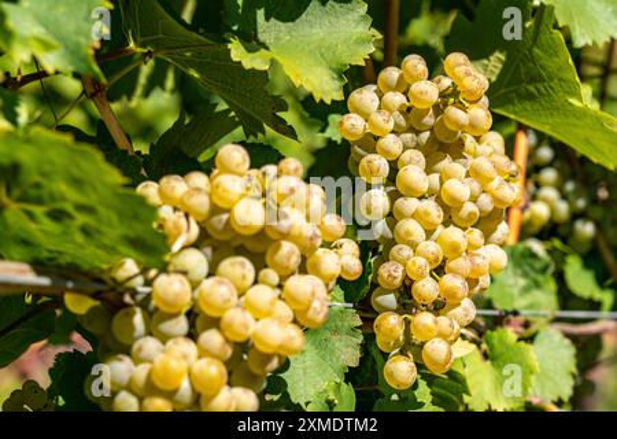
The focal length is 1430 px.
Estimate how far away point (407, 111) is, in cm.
66.5
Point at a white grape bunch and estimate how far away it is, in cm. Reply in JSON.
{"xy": [429, 205], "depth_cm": 64.2}
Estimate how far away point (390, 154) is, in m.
0.650
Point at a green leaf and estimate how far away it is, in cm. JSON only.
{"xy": [325, 354], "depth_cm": 65.1}
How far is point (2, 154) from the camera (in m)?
0.520
